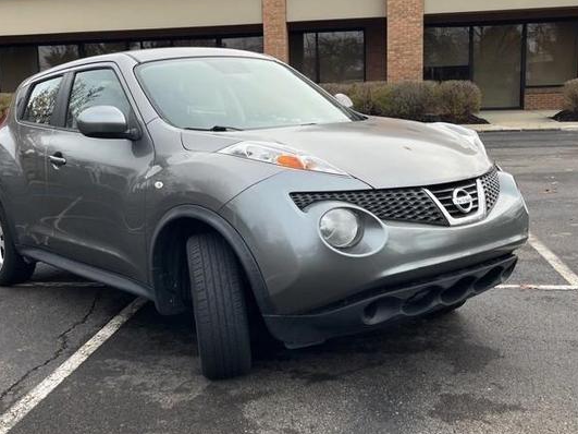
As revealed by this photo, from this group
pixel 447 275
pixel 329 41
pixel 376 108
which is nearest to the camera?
pixel 447 275

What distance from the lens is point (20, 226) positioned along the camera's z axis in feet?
17.9

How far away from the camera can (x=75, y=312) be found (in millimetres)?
5242

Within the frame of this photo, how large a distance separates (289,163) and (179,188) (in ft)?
2.01

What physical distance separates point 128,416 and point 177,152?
134cm

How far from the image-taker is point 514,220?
13.3ft

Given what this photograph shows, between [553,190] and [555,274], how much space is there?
14.4 ft

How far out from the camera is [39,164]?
202 inches

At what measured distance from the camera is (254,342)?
4.47m

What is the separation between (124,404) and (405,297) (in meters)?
1.44

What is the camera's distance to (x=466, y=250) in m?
3.70

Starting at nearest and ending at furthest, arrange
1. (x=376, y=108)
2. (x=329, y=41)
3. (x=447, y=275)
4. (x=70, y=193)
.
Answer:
(x=447, y=275) → (x=70, y=193) → (x=376, y=108) → (x=329, y=41)

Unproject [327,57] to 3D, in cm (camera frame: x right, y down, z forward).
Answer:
(130, -548, 2675)

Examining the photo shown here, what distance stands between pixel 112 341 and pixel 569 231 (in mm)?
4742

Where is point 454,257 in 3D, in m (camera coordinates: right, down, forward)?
(0.76, 0.19, 3.64)

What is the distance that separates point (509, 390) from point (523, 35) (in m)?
23.9

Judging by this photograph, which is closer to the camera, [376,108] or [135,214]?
[135,214]

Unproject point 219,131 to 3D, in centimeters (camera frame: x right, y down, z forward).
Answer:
(-38, -46, 420)

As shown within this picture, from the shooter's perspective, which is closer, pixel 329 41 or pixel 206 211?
pixel 206 211

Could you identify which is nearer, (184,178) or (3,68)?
(184,178)

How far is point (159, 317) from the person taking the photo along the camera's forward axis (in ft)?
16.7

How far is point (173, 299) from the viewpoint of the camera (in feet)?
13.6

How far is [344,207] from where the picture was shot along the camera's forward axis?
11.4ft
